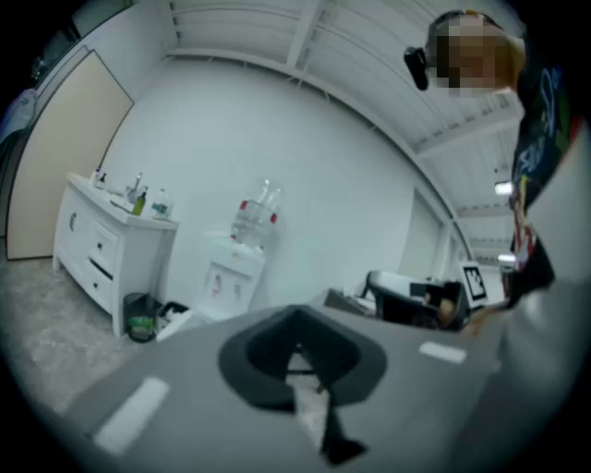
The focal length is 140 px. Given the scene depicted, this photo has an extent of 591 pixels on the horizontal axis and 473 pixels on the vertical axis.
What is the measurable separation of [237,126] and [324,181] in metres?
0.90

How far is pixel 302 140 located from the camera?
110.8cm

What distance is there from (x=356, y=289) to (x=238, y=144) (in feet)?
5.35

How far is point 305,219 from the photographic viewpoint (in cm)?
108.9

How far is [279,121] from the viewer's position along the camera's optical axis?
1056mm

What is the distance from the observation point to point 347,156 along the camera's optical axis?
122.9 cm

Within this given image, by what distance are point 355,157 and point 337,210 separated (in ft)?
2.09

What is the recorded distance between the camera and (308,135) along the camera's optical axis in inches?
44.42

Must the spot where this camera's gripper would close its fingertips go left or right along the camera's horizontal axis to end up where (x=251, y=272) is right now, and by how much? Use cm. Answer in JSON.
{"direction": "left", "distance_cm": 22.2}

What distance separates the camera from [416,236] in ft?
5.19

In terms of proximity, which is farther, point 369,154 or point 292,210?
point 369,154

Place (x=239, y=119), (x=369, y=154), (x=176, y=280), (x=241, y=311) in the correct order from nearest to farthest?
(x=241, y=311), (x=176, y=280), (x=239, y=119), (x=369, y=154)

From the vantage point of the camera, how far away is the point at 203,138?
87.3cm

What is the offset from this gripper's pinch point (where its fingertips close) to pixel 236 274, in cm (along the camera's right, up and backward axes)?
(-29.3, -13.0, -51.8)

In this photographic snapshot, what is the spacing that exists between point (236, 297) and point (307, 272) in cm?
58.5

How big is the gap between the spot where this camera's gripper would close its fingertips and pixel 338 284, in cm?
115.6

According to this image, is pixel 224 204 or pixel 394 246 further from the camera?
pixel 394 246

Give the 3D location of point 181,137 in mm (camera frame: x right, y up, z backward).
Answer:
(-956, 833, -813)

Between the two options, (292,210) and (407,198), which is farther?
(407,198)

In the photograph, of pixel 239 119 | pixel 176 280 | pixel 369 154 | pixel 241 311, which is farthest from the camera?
pixel 369 154

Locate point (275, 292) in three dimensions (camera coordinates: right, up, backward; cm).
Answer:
(-15.6, -42.1, -100.6)

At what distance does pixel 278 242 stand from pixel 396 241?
4.262ft

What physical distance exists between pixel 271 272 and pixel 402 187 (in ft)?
5.90

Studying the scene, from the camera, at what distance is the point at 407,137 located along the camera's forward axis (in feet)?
4.12

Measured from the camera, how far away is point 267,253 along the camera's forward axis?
1000 mm

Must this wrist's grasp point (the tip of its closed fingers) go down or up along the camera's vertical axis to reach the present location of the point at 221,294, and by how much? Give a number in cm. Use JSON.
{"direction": "down", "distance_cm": 23.5}

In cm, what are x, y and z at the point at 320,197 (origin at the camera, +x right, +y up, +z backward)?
(20.7, 33.3, -113.2)
